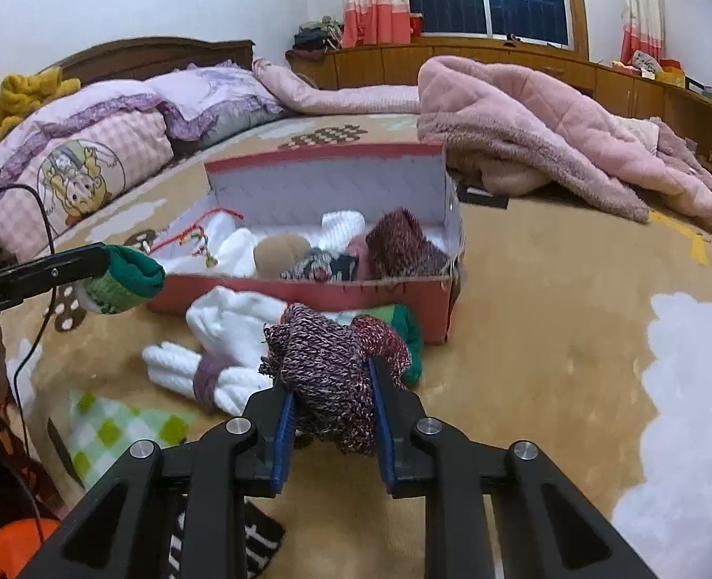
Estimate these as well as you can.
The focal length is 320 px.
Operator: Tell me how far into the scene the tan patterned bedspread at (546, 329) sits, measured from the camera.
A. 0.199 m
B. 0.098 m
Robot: A. 0.199 m
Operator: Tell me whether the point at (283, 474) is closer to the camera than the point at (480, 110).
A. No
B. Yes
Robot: B. Yes
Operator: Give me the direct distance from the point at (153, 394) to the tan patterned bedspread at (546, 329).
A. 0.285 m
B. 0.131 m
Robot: A. 0.285 m
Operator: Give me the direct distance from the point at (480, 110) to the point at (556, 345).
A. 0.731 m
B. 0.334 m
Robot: B. 0.334 m
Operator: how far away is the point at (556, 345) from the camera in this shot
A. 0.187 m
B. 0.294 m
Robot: A. 0.187 m
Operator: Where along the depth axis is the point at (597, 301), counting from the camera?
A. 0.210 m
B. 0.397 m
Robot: A. 0.210 m
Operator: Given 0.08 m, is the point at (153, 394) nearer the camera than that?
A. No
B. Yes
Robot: A. No
